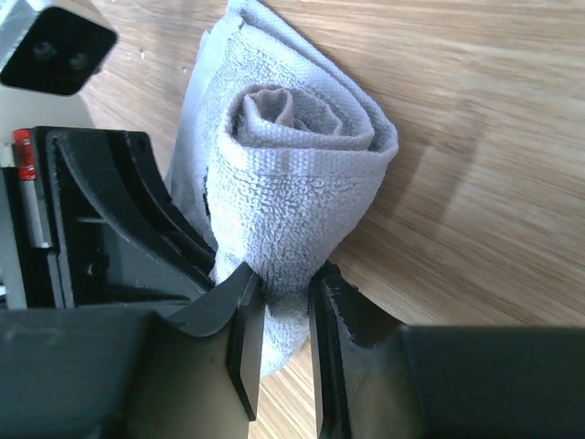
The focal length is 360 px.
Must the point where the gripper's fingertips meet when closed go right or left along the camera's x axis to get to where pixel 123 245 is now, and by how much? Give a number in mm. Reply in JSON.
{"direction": "left", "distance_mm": 71}

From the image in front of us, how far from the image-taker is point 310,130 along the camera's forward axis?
12.3 cm

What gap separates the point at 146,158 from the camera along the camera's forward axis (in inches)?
7.22

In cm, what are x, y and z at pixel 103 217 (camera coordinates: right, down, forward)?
(-7.7, -0.1, 14.5)

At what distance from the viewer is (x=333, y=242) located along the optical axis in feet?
0.390

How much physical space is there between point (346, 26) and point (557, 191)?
0.086m

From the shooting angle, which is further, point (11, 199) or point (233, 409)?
point (11, 199)

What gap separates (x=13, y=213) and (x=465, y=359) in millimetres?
166

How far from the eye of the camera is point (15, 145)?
139 mm

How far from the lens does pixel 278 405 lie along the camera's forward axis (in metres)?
0.212

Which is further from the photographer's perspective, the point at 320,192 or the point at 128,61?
the point at 128,61

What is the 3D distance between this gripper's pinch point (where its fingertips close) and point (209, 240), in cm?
5.6

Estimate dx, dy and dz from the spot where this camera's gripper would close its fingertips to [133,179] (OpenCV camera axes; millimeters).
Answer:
(-75, -37, 23)

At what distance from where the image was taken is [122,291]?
0.525ft

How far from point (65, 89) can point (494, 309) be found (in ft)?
0.666

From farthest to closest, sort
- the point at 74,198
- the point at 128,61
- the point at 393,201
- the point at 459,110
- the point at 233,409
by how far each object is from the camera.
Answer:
the point at 128,61, the point at 74,198, the point at 393,201, the point at 459,110, the point at 233,409

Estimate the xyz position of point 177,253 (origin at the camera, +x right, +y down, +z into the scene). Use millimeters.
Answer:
(-52, 16, 160)

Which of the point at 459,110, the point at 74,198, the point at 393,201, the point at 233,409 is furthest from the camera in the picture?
the point at 74,198

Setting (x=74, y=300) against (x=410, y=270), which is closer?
(x=410, y=270)

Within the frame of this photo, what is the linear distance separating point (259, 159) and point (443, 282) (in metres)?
0.072

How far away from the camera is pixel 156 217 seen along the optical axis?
0.568ft

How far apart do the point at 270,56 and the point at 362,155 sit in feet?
0.201

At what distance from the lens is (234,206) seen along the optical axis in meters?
0.112

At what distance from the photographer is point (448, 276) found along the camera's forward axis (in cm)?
11.6

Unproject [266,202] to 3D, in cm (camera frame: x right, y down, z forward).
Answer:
(-0.8, -0.5, 10.7)

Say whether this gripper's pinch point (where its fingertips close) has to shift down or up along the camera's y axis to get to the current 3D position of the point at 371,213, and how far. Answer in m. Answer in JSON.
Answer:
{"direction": "up", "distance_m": 0.020}

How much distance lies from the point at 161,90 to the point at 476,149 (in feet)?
0.707
